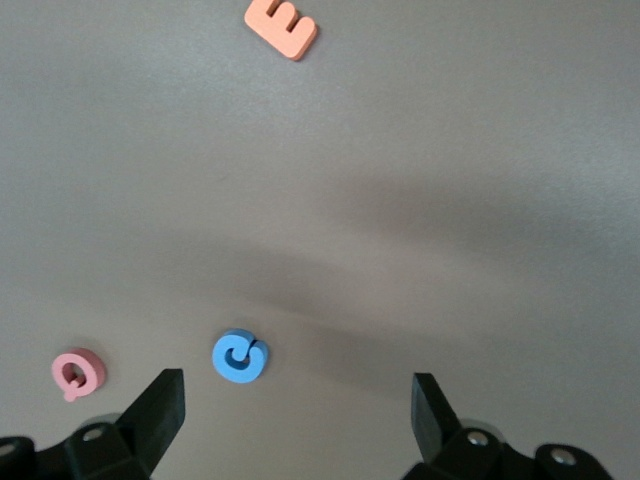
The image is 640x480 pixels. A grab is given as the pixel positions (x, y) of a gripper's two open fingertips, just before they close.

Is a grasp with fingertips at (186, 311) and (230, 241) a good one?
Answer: No

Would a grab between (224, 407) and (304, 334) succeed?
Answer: No

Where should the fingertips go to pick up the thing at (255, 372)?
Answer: [[204, 330], [277, 379]]

